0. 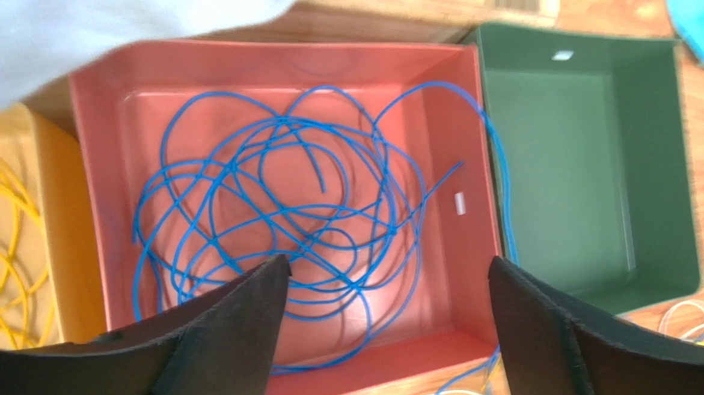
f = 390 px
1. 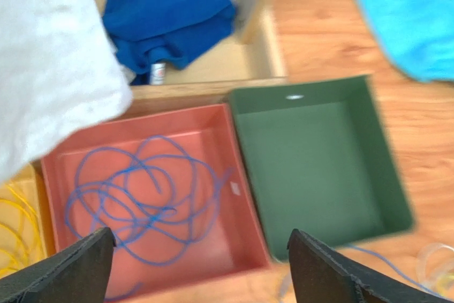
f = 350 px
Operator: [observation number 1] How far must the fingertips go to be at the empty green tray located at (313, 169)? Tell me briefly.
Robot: That's about 34.0 centimetres.
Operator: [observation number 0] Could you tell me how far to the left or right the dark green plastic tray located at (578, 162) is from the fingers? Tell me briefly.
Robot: Approximately 16.2 centimetres to the right.
